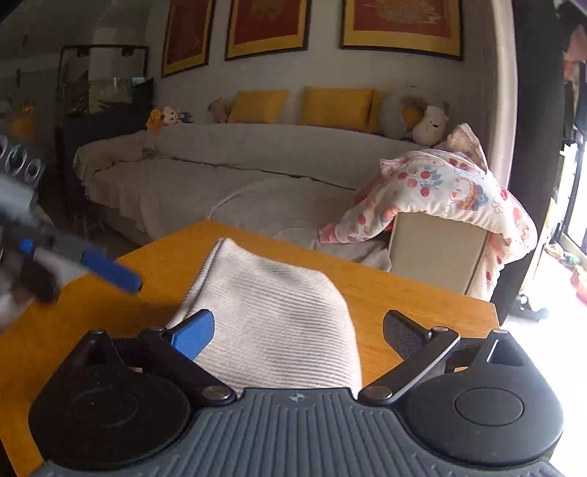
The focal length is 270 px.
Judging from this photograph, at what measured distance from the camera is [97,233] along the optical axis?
5.198 feet

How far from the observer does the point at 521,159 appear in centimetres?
74.4

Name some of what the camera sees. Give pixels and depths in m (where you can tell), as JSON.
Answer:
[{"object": "wooden table", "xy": [404, 290], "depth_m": 0.391}, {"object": "sweater", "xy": [272, 316]}]

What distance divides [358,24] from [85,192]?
7.216 feet

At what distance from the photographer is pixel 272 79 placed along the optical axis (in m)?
1.533

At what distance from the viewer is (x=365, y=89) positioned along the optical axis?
4.094ft

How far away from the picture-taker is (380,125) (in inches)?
45.35

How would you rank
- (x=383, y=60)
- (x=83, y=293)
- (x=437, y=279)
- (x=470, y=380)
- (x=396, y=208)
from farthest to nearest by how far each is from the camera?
(x=383, y=60) → (x=437, y=279) → (x=396, y=208) → (x=83, y=293) → (x=470, y=380)

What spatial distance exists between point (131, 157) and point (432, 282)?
88.36 inches

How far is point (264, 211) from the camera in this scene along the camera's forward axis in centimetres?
89.6

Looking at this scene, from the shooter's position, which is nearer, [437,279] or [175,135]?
[437,279]

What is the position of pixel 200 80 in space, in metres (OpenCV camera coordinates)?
(-0.784, -1.375, 1.819)

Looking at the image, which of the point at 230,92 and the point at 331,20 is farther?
the point at 230,92

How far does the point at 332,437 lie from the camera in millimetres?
42

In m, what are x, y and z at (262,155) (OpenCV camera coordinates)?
(-0.194, -0.533, 1.487)

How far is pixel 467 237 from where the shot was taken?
21.29 inches

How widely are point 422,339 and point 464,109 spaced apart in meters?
1.406

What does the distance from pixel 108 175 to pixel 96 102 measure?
3.828ft
